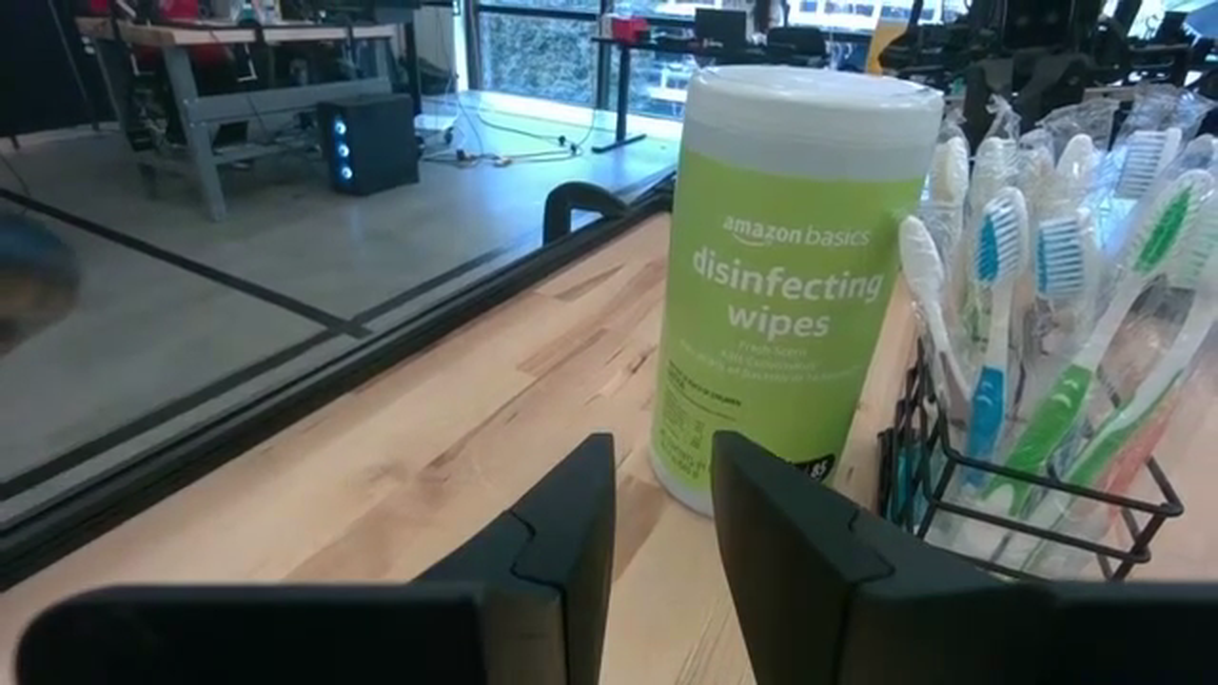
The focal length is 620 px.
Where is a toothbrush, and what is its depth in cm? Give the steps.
Position in the image: (1000, 257)
Edge pixels: (973, 458), (1009, 188)
Span in pixels = √((1009 - 973)² + (458 - 188)²) = 272 px
Actual span ≈ 10.0 cm
Distance = focal length · actual span / span in pixels = 620 · 10.0 / 272 = 22.8 cm
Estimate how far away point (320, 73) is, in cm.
369.1
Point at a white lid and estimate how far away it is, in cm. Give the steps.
Position in the image: (861, 111)
Edge pixels: (690, 90), (940, 120)
Span in pixels = √((940 - 690)² + (120 - 90)²) = 252 px
Actual span ≈ 9.7 cm
Distance = focal length · actual span / span in pixels = 620 · 9.7 / 252 = 23.9 cm
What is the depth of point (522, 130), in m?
4.811
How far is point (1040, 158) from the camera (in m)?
0.209
